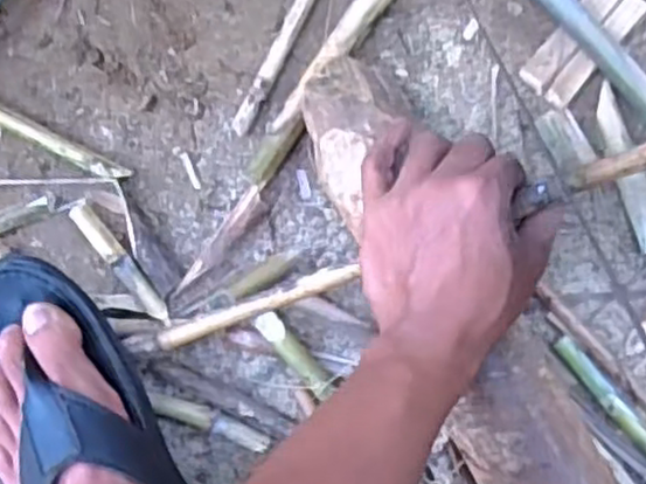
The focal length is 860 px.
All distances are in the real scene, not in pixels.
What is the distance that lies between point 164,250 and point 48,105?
12.6 cm

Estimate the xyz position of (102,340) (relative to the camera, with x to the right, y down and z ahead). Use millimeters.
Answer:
(-126, 56, 486)

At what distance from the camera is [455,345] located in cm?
41.3

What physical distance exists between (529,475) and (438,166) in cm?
17.0

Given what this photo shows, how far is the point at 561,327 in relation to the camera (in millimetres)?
513

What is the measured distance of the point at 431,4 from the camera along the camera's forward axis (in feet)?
1.80

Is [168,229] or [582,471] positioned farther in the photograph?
[168,229]

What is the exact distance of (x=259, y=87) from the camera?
0.54 metres

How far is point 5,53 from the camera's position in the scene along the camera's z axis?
58.0cm

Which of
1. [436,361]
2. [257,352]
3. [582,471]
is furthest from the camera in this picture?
[257,352]

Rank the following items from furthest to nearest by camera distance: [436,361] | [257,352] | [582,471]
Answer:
[257,352] → [582,471] → [436,361]

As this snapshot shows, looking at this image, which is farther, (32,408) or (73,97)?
(73,97)

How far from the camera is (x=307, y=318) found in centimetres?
54.0

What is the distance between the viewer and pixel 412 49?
1.798ft

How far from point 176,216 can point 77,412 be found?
0.492 feet

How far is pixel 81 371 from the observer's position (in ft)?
1.54

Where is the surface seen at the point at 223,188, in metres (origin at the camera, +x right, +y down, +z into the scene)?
(-0.064, -0.034, 0.553)

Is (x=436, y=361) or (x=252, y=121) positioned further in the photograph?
(x=252, y=121)

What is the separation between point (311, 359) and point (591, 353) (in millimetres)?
167

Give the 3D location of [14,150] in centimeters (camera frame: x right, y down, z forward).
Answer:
(-20.5, -6.1, 57.2)

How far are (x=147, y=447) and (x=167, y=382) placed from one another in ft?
0.20

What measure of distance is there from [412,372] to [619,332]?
0.608ft

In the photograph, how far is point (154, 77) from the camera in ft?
1.84
